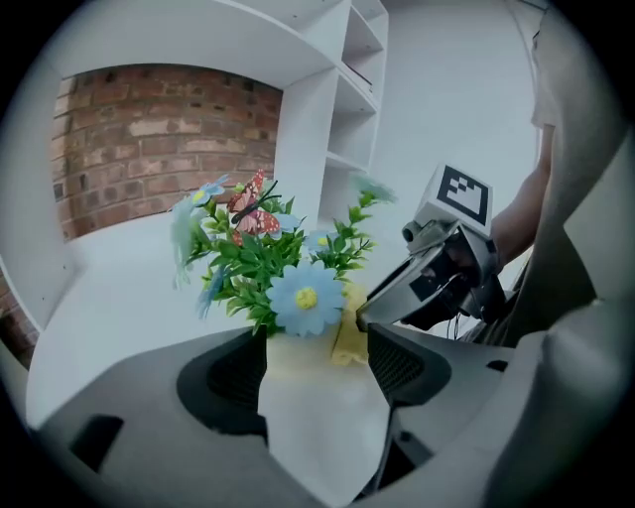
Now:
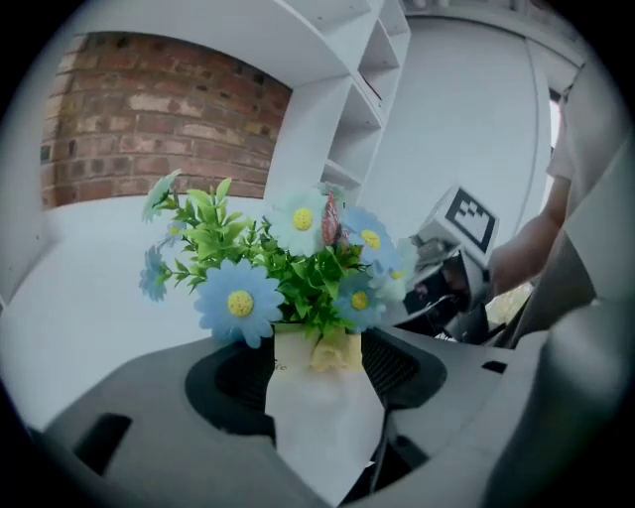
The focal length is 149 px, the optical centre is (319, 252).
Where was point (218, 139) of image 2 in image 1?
[221, 150]
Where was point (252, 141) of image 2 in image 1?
[253, 147]
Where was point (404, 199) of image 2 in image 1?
[411, 180]
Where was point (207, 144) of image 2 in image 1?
[211, 156]
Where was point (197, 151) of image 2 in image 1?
[203, 164]
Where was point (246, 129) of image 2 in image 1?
[245, 136]
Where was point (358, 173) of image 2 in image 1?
[361, 160]
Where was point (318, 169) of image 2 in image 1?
[321, 163]
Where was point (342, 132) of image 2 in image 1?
[338, 123]
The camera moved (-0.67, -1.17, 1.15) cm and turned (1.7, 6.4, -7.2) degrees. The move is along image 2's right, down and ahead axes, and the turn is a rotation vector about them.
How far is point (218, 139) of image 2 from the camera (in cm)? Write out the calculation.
Same point in image 1: (221, 150)
Lens distortion: too large to triangulate
Depth ≈ 36.0 cm
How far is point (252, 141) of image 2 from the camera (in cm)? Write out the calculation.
Same point in image 1: (253, 147)
Lens distortion: too large to triangulate
Depth ≈ 44.5 cm
